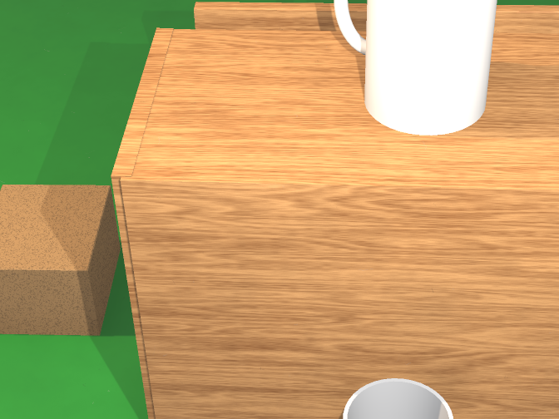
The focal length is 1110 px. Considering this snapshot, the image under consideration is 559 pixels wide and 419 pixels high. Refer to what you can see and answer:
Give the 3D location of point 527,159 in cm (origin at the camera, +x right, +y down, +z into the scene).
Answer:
(16.3, -3.3, 72.9)

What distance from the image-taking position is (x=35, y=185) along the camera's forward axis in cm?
103.3

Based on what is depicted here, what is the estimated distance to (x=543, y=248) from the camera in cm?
73.5

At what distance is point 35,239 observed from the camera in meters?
0.973

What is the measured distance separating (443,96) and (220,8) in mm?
268

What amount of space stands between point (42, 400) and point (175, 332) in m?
0.189

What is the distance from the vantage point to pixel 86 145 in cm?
121.7

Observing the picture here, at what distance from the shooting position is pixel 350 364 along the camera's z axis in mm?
819

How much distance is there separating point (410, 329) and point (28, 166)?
1.820 feet

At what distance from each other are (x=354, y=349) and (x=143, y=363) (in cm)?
16.1

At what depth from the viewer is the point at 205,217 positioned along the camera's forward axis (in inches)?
29.08

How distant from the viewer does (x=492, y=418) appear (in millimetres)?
845

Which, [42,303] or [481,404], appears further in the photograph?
[42,303]

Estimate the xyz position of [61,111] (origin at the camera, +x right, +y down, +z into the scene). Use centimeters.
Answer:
(-24.9, -11.2, 127.0)

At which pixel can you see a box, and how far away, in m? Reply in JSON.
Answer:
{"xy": [47, 260], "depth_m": 0.951}

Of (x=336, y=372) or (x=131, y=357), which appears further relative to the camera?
(x=131, y=357)

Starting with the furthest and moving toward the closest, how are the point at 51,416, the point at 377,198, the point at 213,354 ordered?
1. the point at 51,416
2. the point at 213,354
3. the point at 377,198

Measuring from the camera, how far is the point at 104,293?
1.008 meters
